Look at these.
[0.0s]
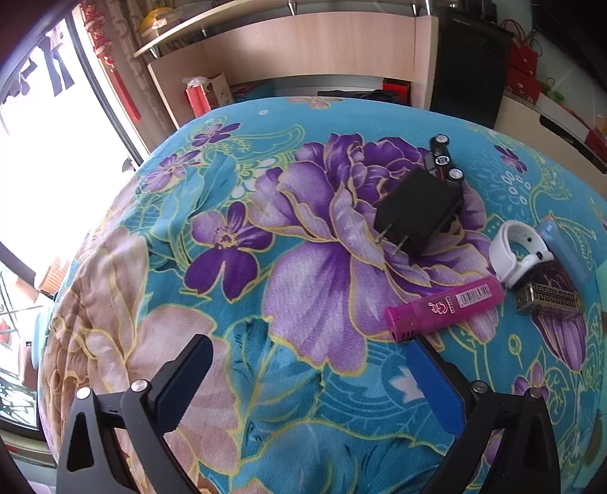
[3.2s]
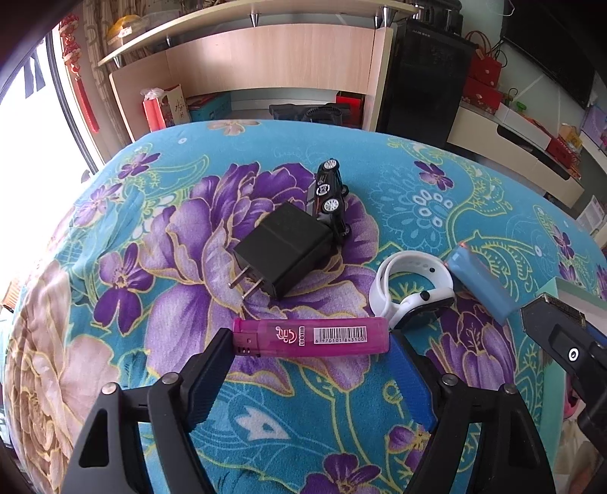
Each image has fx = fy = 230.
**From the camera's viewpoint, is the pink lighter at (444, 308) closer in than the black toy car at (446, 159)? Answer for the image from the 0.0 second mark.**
yes

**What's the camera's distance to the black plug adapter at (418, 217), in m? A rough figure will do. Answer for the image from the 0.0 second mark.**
0.12

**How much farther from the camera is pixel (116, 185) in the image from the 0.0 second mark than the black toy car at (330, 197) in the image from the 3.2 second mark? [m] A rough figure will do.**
1.06

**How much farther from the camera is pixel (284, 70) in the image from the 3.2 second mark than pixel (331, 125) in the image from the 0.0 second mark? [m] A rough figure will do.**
0.68

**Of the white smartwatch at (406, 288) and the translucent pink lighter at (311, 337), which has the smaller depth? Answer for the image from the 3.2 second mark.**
translucent pink lighter

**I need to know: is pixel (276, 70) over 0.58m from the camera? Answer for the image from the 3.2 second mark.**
yes

